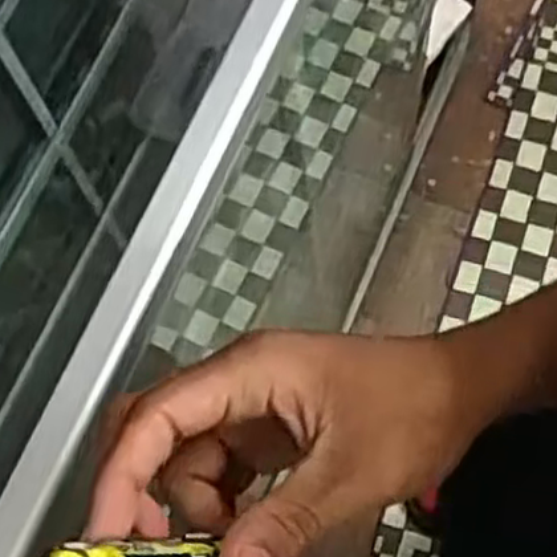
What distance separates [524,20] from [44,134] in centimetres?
116.5

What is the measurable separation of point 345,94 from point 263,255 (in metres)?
0.373

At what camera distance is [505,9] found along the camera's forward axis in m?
1.956

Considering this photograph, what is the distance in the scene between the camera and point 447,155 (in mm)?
1809

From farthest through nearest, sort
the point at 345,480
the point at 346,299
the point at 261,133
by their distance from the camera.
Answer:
1. the point at 261,133
2. the point at 346,299
3. the point at 345,480

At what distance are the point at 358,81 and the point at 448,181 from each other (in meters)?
0.284

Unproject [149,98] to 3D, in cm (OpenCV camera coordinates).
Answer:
(-18.9, -26.4, 139.7)

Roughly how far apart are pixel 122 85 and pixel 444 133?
0.646 meters

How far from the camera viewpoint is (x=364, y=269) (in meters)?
1.720

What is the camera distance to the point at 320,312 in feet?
5.527

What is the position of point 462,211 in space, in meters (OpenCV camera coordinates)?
(0.357, -0.129, 1.783)

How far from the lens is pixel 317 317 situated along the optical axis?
1.687 m

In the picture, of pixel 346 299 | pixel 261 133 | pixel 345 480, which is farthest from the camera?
pixel 261 133

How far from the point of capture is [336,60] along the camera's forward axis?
190.1cm

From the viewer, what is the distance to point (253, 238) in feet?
5.837

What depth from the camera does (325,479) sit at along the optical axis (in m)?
0.304

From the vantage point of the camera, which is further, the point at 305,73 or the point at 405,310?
the point at 305,73

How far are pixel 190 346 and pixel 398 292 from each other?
0.397 m

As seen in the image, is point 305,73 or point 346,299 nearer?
point 346,299

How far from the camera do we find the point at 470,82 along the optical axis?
190.4 cm

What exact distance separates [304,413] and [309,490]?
0.087ft

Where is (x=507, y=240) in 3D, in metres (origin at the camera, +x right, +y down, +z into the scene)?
(0.438, -0.072, 1.754)

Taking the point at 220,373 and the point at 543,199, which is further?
the point at 543,199
